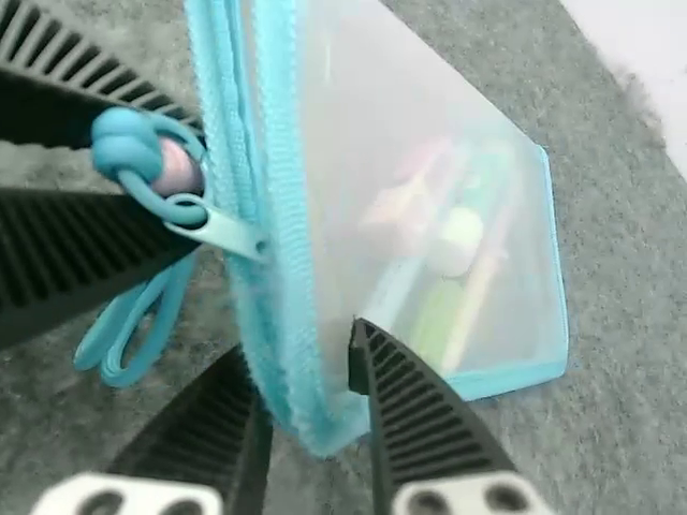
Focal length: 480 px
In this picture, how far from the camera is point (186, 456)?
[1] 14.1 cm [2] 8.4 cm
2
Please report the distance between the lens and point (16, 442).
[1] 4.3 cm [2] 15.1 cm [3] 2.3 cm [4] 8.1 cm
2
Which of point (10, 82) and point (184, 83) is at the greater distance from the camera?
[1] point (10, 82) [2] point (184, 83)
2
Please compute the straight-line distance between point (143, 119) and point (184, 83).
[1] 7.9 cm [2] 4.8 cm [3] 13.1 cm
3
